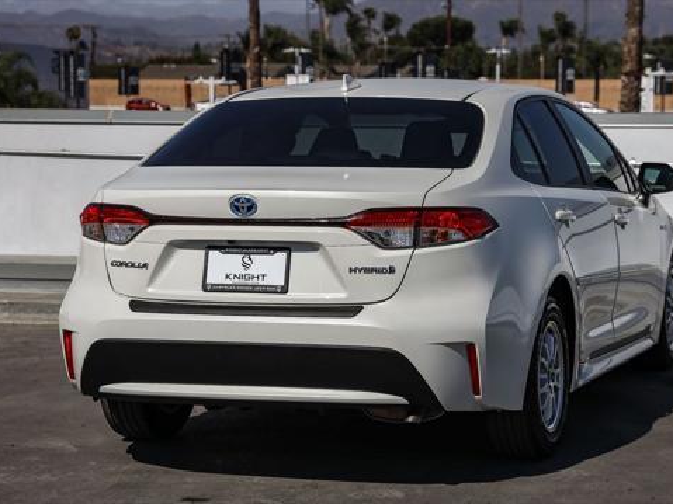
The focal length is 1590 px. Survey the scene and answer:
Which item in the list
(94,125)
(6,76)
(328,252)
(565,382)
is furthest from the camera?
(6,76)

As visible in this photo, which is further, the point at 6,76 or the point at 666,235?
the point at 6,76

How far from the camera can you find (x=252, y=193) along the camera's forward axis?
5.95m

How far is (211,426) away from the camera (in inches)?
295

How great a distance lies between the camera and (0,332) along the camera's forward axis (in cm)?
1106

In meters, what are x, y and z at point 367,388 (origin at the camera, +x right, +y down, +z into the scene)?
(0.11, 0.50, 5.86)

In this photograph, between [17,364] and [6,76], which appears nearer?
[17,364]

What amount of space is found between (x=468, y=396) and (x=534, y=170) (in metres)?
1.32

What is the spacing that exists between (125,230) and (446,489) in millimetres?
1587

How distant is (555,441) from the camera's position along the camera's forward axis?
22.2 feet

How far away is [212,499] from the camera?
5989 mm

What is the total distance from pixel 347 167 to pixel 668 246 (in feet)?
10.7

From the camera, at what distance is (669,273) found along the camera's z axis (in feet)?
29.9

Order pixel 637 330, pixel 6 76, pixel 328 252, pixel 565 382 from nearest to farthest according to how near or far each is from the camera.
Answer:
pixel 328 252 → pixel 565 382 → pixel 637 330 → pixel 6 76

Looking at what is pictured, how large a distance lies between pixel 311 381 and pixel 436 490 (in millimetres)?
678

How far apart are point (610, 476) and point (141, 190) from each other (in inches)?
85.7

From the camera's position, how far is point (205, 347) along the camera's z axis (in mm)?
5954

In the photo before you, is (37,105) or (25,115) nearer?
(25,115)

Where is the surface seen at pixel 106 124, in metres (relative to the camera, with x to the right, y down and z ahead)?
(-1.93, -1.07, 13.42)

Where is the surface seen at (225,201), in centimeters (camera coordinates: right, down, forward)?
(-41, -19, 596)

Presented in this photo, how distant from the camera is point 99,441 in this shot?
716cm

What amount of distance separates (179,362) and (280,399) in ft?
1.36

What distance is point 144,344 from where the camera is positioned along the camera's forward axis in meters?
6.05
